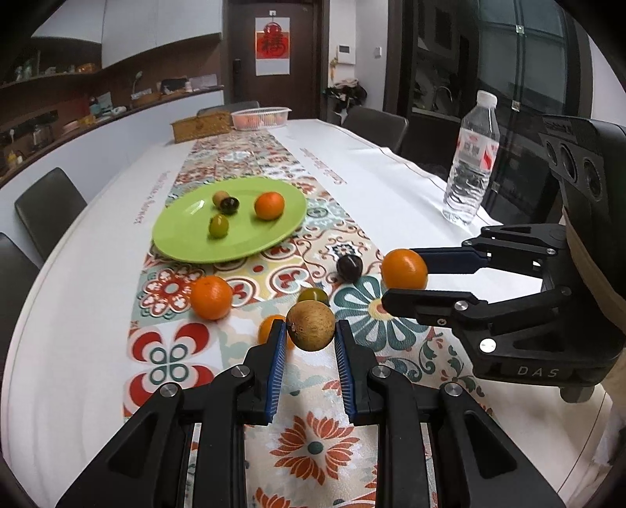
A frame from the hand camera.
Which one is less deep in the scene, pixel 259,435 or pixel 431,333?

pixel 259,435

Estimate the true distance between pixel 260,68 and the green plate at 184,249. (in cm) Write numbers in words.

two hundred thirty-seven centimetres

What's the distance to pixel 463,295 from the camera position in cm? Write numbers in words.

ten centimetres

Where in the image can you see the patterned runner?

249,273

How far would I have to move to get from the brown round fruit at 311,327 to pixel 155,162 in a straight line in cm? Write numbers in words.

eighty-two centimetres

